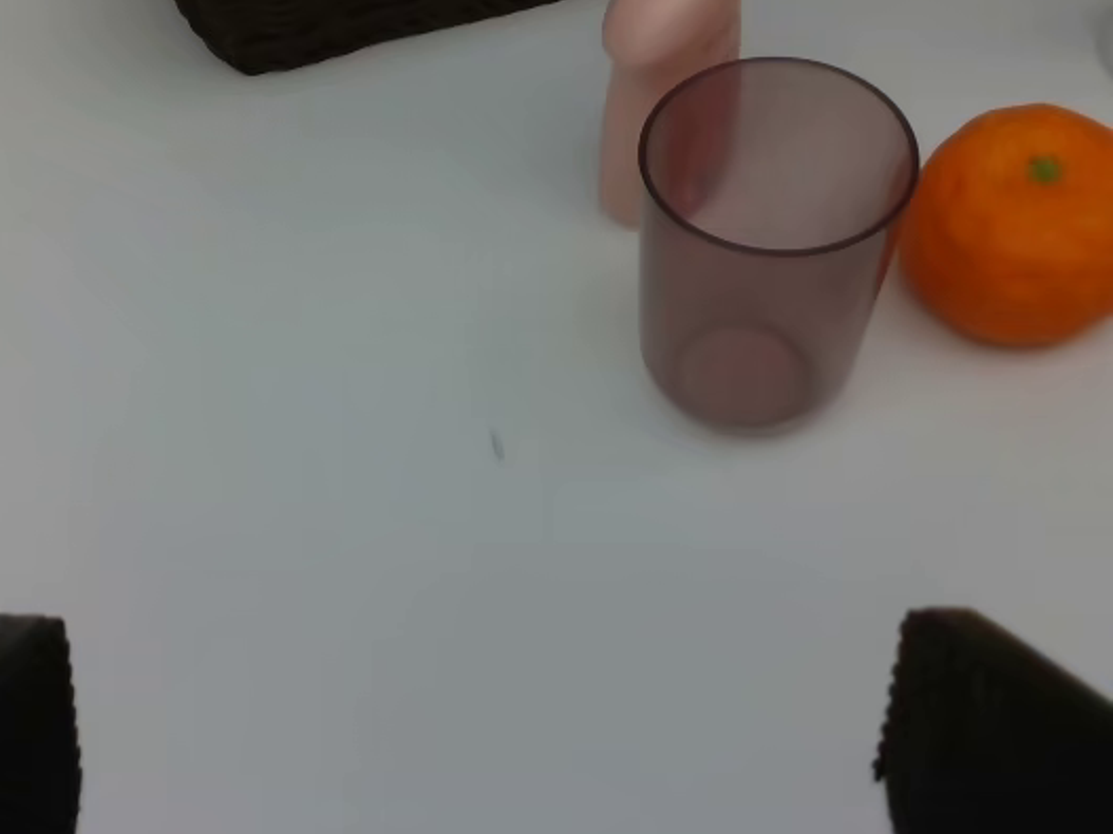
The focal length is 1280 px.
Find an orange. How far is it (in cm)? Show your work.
Position in the image: (1008, 229)
Edge pixels: (1006, 108), (1006, 345)
Size in the image = 345 − 108 = 237 px
Physical size ≈ 7.4 cm
Depth = focal length × physical size ÷ size in the image = 1280 × 7.4 ÷ 237 = 40.0 cm
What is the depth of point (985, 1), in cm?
50.5
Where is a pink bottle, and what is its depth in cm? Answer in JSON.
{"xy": [674, 15], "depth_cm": 38.4}
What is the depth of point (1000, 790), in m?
0.096
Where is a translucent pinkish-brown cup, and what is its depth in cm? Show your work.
Position in the image: (778, 163)
Edge pixels: (779, 60), (779, 427)
Size in the image = 427 − 60 = 367 px
Physical size ≈ 10.8 cm
Depth = focal length × physical size ÷ size in the image = 1280 × 10.8 ÷ 367 = 37.7 cm
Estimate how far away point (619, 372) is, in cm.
41.7
